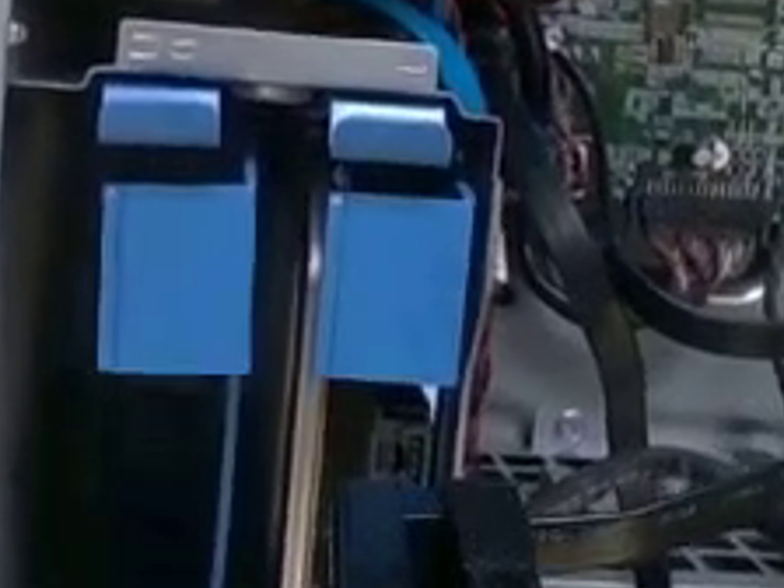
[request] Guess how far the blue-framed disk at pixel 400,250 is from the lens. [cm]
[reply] Estimated at 19.2cm.
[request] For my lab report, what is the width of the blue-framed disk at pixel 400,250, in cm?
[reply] I'd estimate 2.1cm.
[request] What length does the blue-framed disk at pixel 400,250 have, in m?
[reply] It measures roughly 0.039m.
